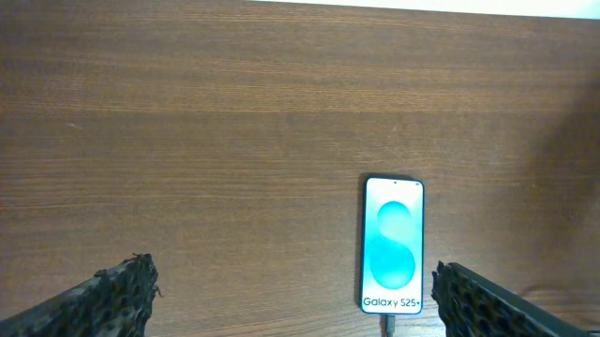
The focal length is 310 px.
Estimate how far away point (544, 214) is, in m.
0.406
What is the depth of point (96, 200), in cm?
33.2
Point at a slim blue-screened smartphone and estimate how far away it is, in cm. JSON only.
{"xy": [395, 195], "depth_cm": 37.1}
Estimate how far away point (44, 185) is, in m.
0.327
